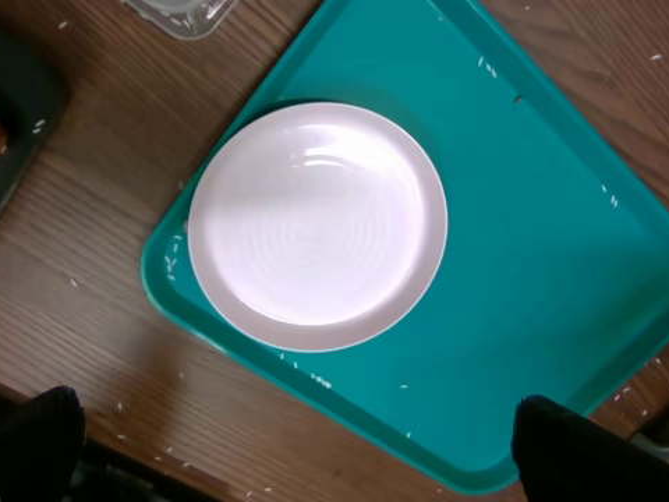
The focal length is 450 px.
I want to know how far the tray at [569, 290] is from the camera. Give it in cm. I'd estimate 38.8 cm.
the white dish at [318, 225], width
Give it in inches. 7.5 in wide.
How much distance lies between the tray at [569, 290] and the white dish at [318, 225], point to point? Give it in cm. It's about 23.1 cm.
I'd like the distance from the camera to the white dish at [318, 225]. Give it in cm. 33.9 cm from the camera.
